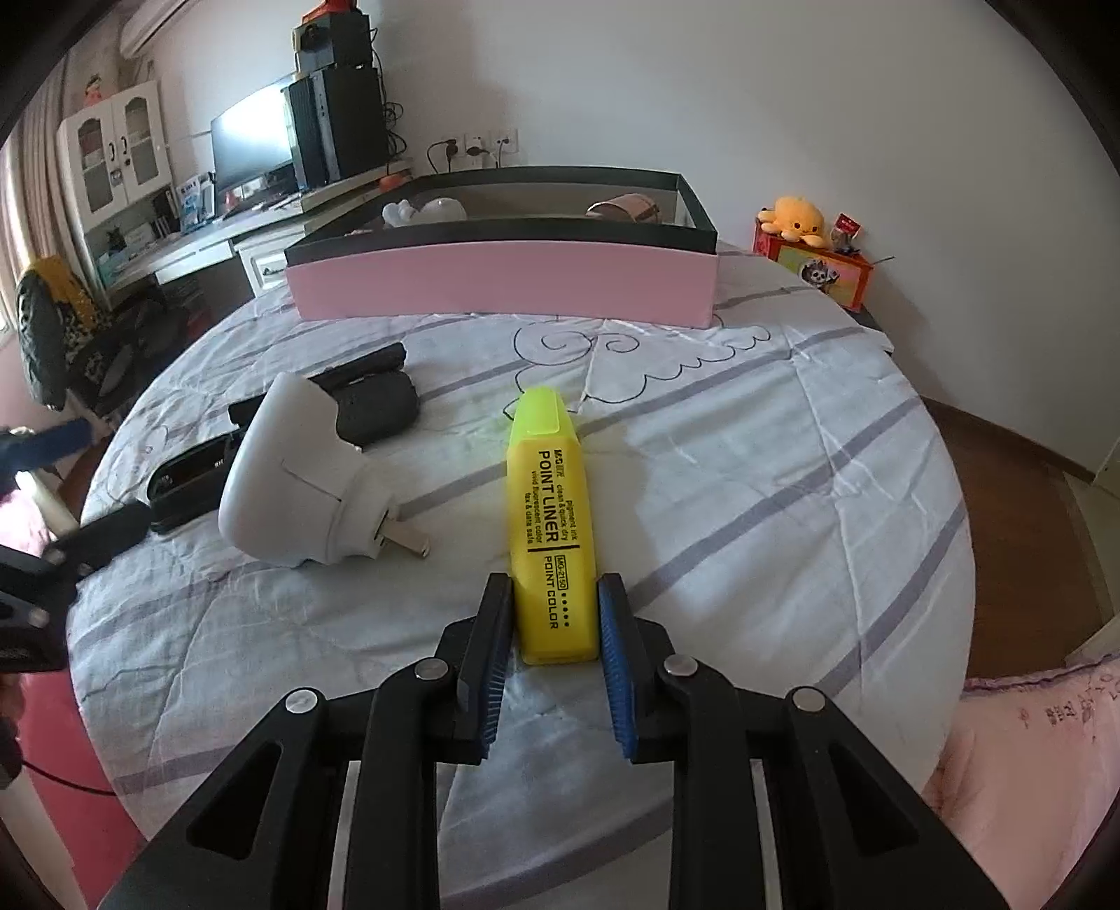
If one person said the yellow highlighter at pixel (x=554, y=526) is left of the white plug adapter at pixel (x=295, y=484) and another said the white plug adapter at pixel (x=295, y=484) is left of the yellow highlighter at pixel (x=554, y=526), which claim would be right, the second claim or the first claim?
=> the second claim
With pixel columns counted from the left edge, is the centre column minus the white plug adapter at pixel (x=295, y=484)'s column negative or positive?
=> positive
